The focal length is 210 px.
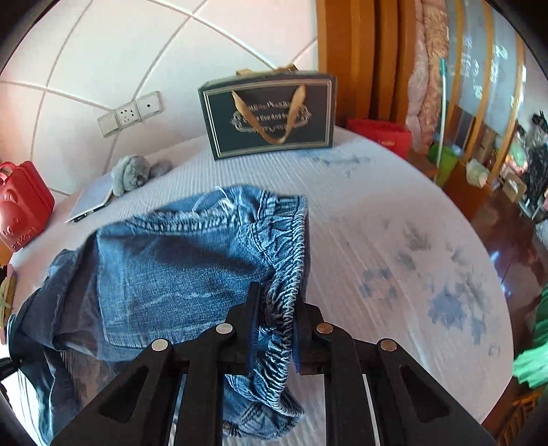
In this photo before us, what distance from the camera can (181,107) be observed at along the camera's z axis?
25.15 inches

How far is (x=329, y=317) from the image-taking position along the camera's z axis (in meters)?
0.23

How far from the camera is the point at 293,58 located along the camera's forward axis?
639 millimetres

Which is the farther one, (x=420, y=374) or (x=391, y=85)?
(x=391, y=85)

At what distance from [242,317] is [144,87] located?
82.7 centimetres

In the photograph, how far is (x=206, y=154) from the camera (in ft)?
1.67

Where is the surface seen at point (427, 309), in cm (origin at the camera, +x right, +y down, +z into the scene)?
(20.5, 10.1, 20.7)

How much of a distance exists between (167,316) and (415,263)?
31.9 centimetres

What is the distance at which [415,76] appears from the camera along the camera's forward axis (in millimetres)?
681

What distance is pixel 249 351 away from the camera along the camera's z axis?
68 millimetres

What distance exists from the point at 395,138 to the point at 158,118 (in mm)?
935

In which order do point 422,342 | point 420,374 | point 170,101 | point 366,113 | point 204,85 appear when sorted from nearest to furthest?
point 420,374
point 422,342
point 204,85
point 170,101
point 366,113

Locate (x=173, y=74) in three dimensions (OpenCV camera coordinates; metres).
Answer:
(-0.343, -0.552, 0.539)

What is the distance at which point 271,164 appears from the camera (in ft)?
1.46

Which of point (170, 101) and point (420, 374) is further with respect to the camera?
point (170, 101)

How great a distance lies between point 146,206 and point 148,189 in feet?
0.23

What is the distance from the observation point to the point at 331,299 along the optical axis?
24.1cm

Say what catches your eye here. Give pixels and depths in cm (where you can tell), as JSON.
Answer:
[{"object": "dark gift bag", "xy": [271, 117], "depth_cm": 40.3}, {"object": "sheet", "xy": [377, 240], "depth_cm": 29.1}, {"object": "jeans", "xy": [164, 268]}]
